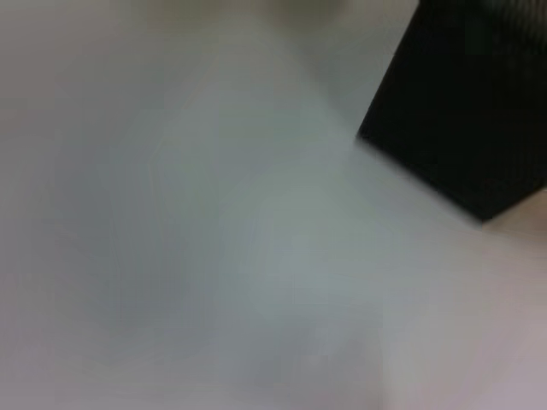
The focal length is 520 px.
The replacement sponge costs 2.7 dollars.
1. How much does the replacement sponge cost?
The replacement sponge costs 2.7 dollars.
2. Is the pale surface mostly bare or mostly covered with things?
The pale surface is mostly bare.
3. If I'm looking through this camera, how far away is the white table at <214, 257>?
23.5 cm
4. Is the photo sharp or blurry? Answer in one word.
Blurry
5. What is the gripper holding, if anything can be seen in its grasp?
Nothing that can be seen
